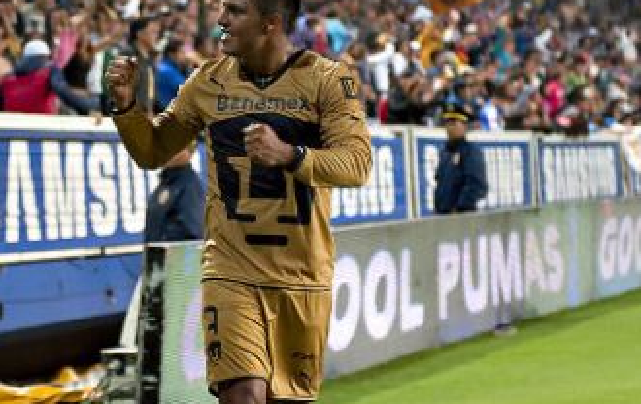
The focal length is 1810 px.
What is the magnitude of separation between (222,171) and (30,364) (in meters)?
8.22

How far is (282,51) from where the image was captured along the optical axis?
651 centimetres

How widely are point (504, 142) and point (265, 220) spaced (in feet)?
58.6

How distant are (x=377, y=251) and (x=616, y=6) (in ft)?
164

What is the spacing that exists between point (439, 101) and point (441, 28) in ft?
43.9

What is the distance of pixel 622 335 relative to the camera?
17787 mm

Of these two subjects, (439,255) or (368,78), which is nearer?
(439,255)

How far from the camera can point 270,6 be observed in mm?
6340

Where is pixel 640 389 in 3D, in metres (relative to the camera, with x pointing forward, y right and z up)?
(12.90, 2.25, -1.32)

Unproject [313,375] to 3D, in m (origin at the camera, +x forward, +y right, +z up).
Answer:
(6.47, -0.02, -0.62)

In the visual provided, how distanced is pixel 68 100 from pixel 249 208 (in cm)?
860

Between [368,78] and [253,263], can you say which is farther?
[368,78]

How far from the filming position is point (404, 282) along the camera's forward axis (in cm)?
1614

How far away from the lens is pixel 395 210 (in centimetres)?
2032

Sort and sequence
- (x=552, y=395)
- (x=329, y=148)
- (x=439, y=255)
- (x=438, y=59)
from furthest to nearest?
(x=438, y=59), (x=439, y=255), (x=552, y=395), (x=329, y=148)

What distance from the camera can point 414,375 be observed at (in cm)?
1489

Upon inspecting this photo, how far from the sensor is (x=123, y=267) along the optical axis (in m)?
15.3

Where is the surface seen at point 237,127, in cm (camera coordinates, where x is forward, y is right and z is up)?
(644, -29, 27)

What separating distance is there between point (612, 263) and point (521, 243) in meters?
3.84

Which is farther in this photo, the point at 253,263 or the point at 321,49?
the point at 321,49

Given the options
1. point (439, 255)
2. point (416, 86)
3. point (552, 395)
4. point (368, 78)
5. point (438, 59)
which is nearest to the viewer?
point (552, 395)

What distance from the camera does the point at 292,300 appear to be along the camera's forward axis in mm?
6399

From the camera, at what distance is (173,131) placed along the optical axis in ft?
21.8
